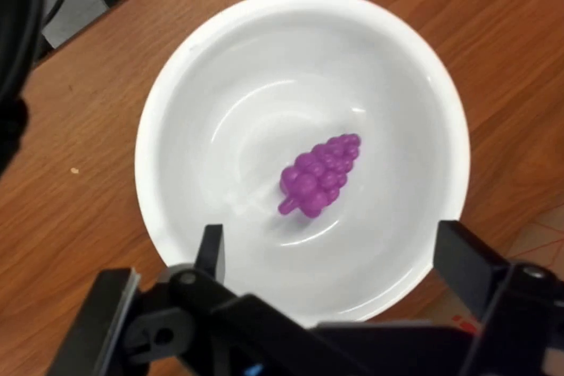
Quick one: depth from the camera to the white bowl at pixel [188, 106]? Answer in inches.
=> 9.8 in, roughly.
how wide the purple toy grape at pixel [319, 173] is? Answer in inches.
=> Best guess: 1.6 in.
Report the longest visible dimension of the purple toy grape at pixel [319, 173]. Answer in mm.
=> My estimate is 81 mm.
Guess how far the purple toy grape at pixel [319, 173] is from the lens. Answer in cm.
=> 27.2 cm from the camera.
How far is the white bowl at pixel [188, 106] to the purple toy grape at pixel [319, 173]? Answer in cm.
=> The distance is about 9.9 cm.
